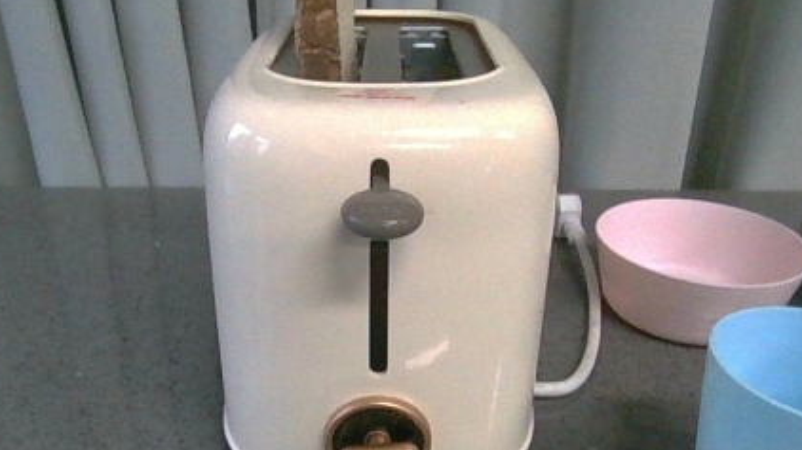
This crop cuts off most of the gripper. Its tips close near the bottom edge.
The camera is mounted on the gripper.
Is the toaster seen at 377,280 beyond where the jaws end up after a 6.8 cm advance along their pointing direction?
yes
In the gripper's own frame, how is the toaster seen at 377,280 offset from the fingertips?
left 0.6 cm, down 4.8 cm and forward 13.9 cm
